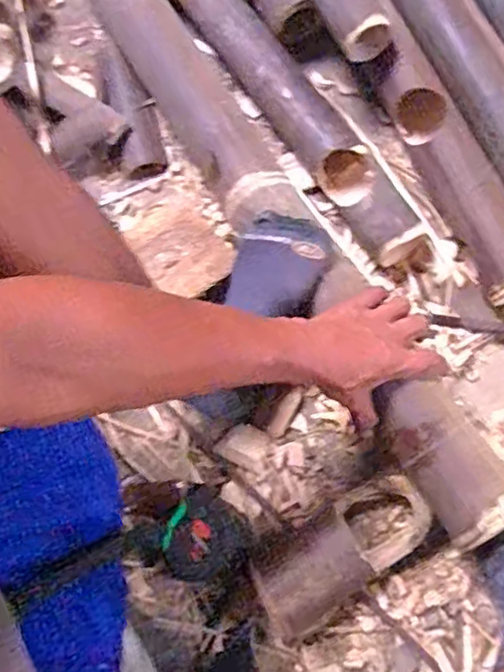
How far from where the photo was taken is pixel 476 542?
53.3 centimetres

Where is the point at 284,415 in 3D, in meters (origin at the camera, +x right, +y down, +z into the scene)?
(0.038, 0.087, 0.685)

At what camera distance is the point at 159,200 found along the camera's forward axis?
2.497ft

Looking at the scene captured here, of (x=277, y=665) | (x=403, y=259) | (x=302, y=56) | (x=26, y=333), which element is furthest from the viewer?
(x=302, y=56)

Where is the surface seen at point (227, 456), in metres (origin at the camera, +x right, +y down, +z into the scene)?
(-0.024, 0.133, 0.692)

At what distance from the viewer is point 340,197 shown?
2.359 feet

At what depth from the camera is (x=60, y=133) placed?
0.775 metres

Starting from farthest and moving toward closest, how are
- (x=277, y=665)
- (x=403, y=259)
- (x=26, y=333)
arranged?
(x=403, y=259) > (x=277, y=665) > (x=26, y=333)

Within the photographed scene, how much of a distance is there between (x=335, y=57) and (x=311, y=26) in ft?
0.161

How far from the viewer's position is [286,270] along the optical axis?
615 mm

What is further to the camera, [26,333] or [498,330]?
[498,330]

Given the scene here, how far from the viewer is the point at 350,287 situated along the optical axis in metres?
0.595

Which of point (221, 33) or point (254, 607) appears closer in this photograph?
point (254, 607)

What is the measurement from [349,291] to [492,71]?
0.296 metres

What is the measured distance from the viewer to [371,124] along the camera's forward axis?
756mm

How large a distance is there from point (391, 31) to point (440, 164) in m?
0.167

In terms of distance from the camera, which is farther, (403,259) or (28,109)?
(28,109)

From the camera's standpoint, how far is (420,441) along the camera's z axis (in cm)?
56.0

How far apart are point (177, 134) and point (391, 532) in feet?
1.812

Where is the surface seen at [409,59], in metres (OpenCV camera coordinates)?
(0.187, -0.329, 0.677)

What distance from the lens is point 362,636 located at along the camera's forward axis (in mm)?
629

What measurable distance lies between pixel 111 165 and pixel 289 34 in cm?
28.8

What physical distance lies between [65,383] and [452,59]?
1.816 feet
